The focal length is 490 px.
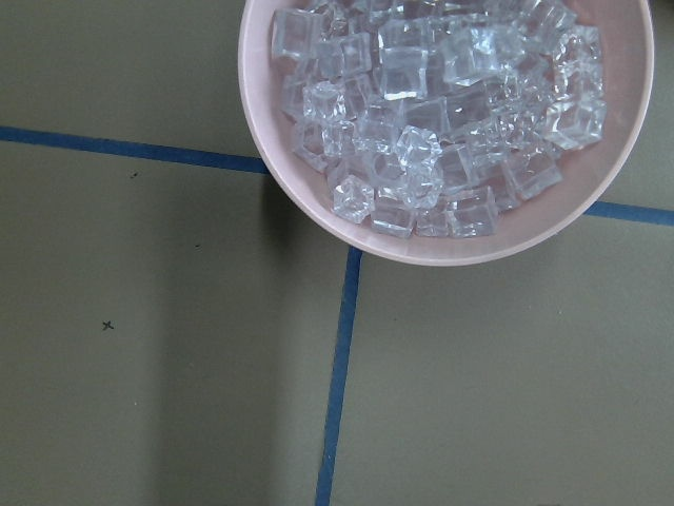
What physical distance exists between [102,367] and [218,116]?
0.199 meters

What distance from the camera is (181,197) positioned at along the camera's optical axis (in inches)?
13.60

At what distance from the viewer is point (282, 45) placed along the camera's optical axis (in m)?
0.268

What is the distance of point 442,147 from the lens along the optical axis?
279 millimetres

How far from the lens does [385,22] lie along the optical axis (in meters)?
0.272

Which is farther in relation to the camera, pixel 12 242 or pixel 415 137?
pixel 12 242

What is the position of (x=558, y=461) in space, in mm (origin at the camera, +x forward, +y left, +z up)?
(347, -157, -150)

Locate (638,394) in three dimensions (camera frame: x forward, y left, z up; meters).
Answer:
(0.343, -0.212, -0.101)

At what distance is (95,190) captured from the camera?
34.7 centimetres

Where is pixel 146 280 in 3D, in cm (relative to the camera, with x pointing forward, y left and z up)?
(34.9, 13.7, -2.1)

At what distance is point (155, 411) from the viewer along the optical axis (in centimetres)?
35.3

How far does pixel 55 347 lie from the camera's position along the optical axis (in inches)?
13.89

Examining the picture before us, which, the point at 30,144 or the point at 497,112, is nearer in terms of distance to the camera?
the point at 497,112

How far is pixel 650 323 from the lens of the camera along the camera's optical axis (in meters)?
0.341

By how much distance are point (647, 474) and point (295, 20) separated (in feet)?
1.258

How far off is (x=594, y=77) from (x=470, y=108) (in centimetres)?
6.7

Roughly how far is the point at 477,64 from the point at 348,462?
27.6cm

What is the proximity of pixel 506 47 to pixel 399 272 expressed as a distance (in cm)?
15.6

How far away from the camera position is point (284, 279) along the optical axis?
34.6 cm

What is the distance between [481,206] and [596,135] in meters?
0.069
